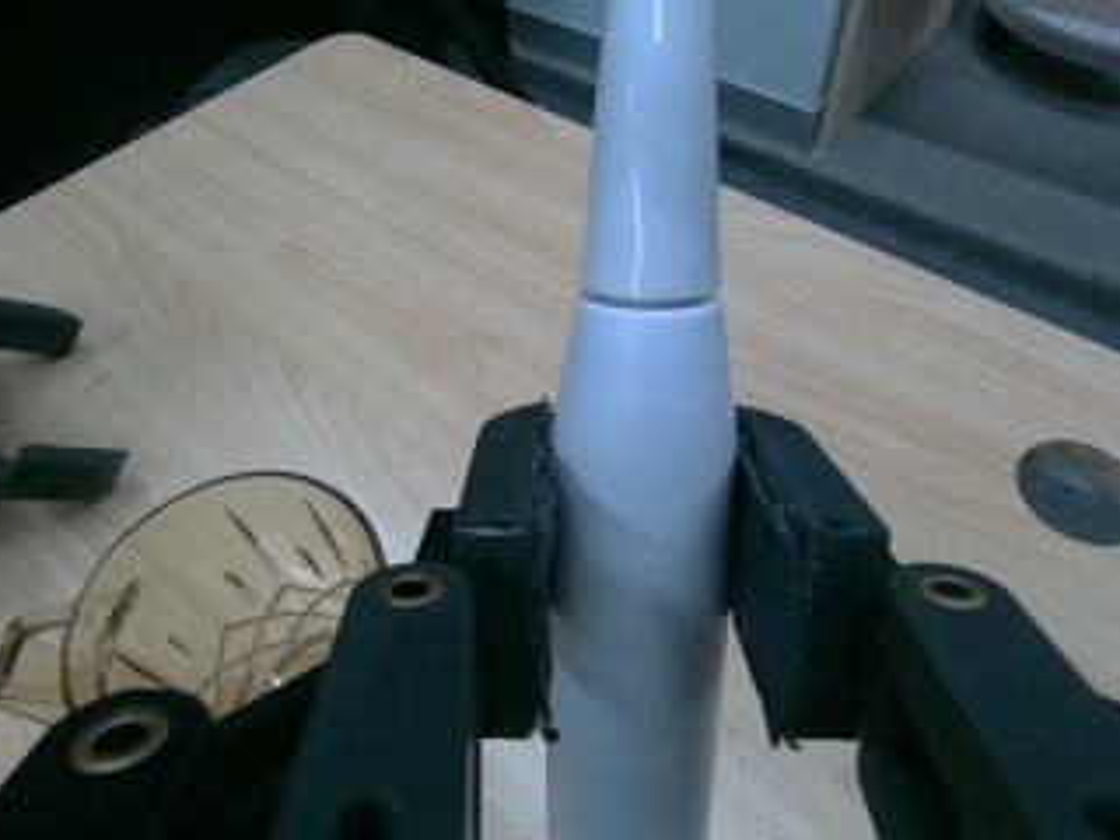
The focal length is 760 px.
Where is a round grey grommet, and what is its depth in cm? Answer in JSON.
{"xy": [1083, 491], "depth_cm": 30.6}
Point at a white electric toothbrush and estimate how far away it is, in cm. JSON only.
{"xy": [645, 456], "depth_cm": 8.7}
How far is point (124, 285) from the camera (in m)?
0.398
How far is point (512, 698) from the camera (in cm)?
7.9
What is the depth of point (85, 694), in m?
0.174
